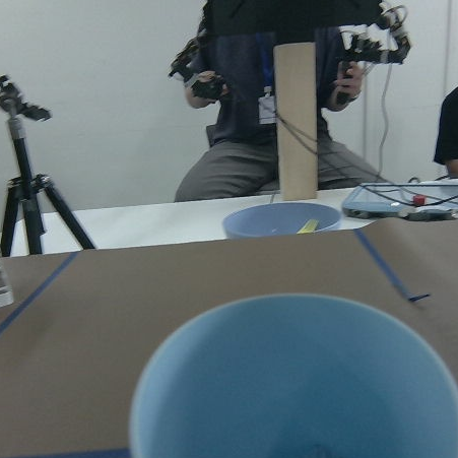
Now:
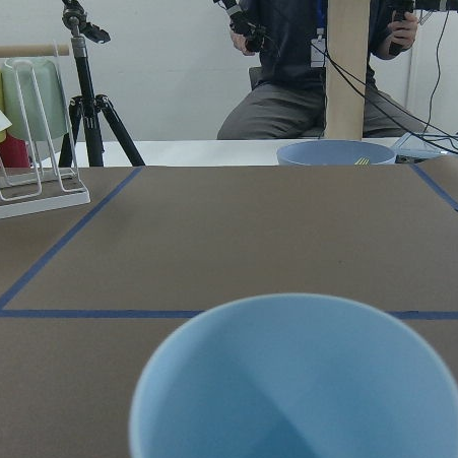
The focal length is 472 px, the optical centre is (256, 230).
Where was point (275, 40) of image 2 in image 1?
[227, 99]
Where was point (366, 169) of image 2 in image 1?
[309, 238]
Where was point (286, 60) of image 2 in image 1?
[240, 118]
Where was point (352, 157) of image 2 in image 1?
[300, 222]
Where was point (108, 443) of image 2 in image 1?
out of view
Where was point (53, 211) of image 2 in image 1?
out of view
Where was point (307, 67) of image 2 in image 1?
[258, 124]
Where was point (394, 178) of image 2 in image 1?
[336, 248]
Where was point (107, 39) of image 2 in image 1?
[48, 116]
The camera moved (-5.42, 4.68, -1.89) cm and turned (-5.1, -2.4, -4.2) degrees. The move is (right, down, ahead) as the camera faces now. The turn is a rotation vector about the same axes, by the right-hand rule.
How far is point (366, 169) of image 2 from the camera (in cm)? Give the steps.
Match in image 1: (309, 238)
Lens distortion: small
Corrected for the turn = (309, 238) rotated by (5.1, 2.4, 4.2) degrees = (330, 201)
Shift in x = 330 - 366 = -36 px
Pixels from centre = 330 - 256 = 74 px
Depth = (focal length * move right - pixels from centre * move ahead) / shift = (472 * (-5.42) - 74 * (-1.89)) / (-36) = (-2558.24 - (-139.86)) / (-36) = -2418.38 / (-36) = 67.2 cm
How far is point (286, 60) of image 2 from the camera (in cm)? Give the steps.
Match in image 1: (240, 118)
Lens distortion: small
Corrected for the turn = (240, 118) rotated by (5.1, 2.4, 4.2) degrees = (270, 72)
Shift in x = 270 - 286 = -16 px
Pixels from centre = 270 - 256 = 14 px
Depth = (focal length * move right - pixels from centre * move ahead) / shift = (472 * (-5.42) - 14 * (-1.89)) / (-16) = (-2558.24 - (-26.46)) / (-16) = -2531.78 / (-16) = 158.2 cm
